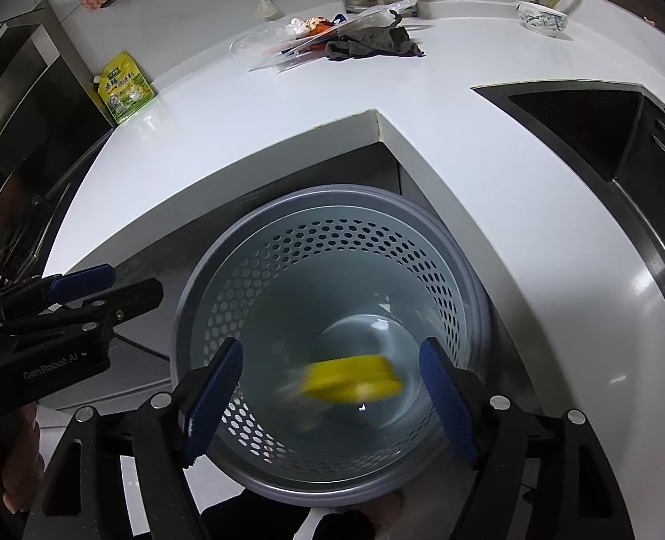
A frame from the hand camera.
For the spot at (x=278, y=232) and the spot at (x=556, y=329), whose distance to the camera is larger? spot at (x=278, y=232)
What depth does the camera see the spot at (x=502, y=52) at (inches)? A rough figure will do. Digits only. 10
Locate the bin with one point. (x=254, y=255)
